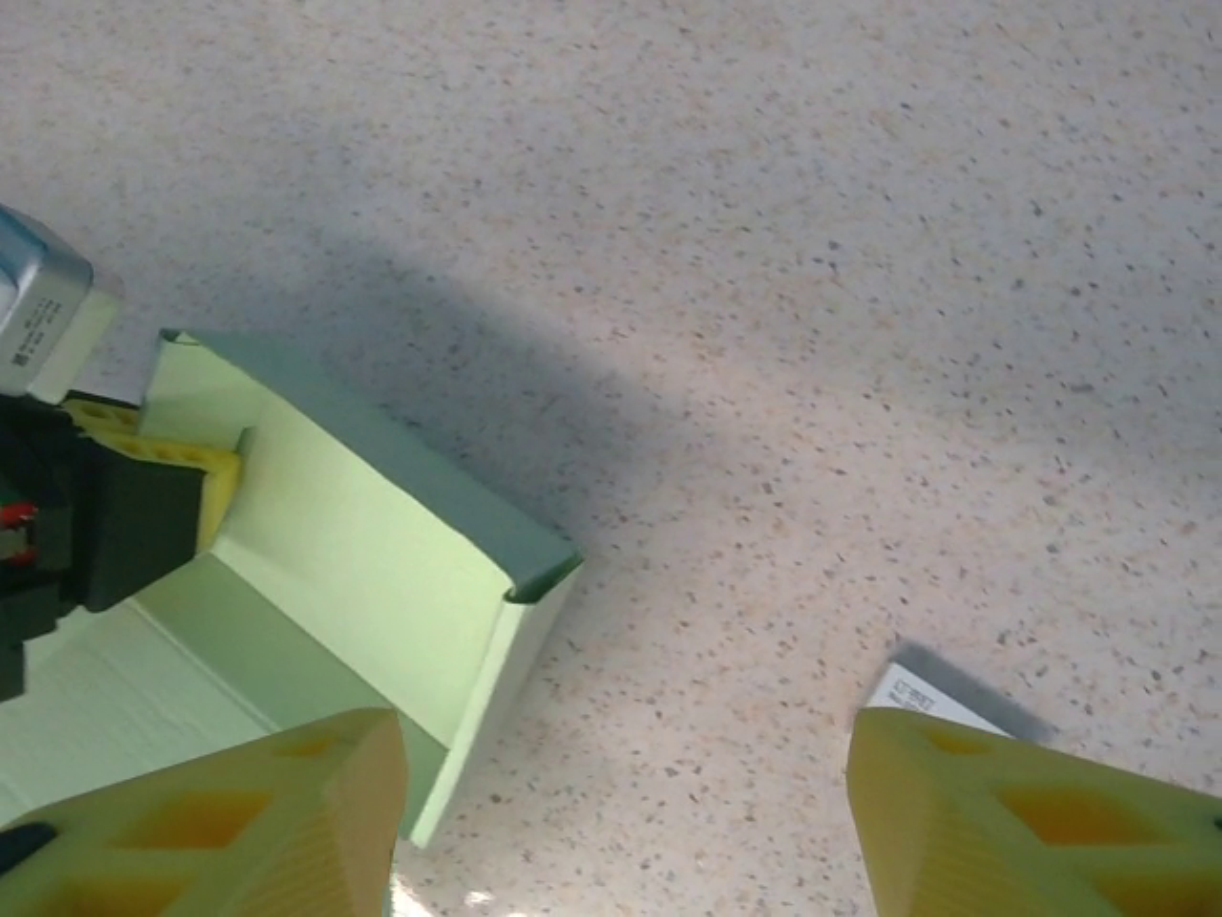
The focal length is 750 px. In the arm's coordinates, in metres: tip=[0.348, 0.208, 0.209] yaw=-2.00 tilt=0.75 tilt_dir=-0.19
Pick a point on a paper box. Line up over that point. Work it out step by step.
Paper box: pixel (367, 577)
Spot straight below the gripper: (740, 692)
Offset right in the picture ≈ -0.130 m
Offset up in the picture ≈ 0.042 m
Picture right, in the arm's axes = (cos(yaw), sin(yaw)) = (cos(-2.00), sin(-2.00)) = (-0.416, -0.909)
Picture up, in the arm's axes = (-sin(yaw), cos(yaw)) = (0.909, -0.416)
Move = offset right × picture right + offset up × picture up = -0.130 × (-0.416, -0.909) + 0.042 × (0.909, -0.416) = (0.092, 0.101) m
New position = tip + move = (0.348, 0.208) + (0.092, 0.101) = (0.440, 0.309) m
Length of the move = √(0.092² + 0.101²) = 0.137 m
Lined up already (within 0.02 m)? 0.137 ≥ 0.02, so no
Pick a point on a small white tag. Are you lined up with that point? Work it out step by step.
Small white tag: pixel (902, 688)
Spot straight below the gripper: (740, 692)
Offset right in the picture ≈ 0.056 m
Offset up in the picture ≈ 0.001 m
Picture right, in the arm's axes = (cos(yaw), sin(yaw)) = (cos(-2.00), sin(-2.00)) = (-0.416, -0.909)
Picture up, in the arm's axes = (-sin(yaw), cos(yaw)) = (0.909, -0.416)
Move = offset right × picture right + offset up × picture up = 0.056 × (-0.416, -0.909) + 0.001 × (0.909, -0.416) = (-0.022, -0.051) m
New position = tip + move = (0.348, 0.208) + (-0.022, -0.051) = (0.326, 0.157) m
Length of the move = √((-0.022)² + (-0.051)²) = 0.056 m
Lined up (within 0.02 m)? 0.056 ≥ 0.02, so no
